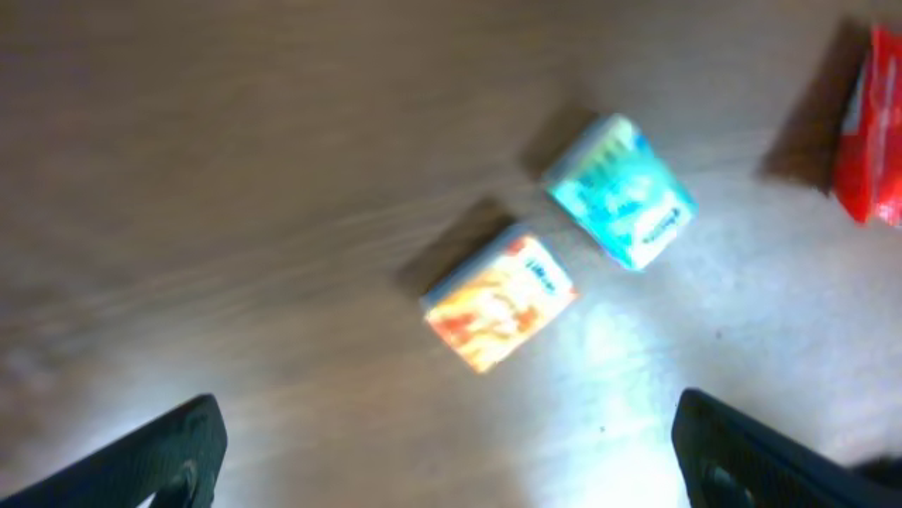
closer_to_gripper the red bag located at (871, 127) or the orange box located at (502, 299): The orange box
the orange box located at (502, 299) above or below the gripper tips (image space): Above
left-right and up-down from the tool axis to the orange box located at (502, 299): Right: 1.1 inches, down: 2.5 inches
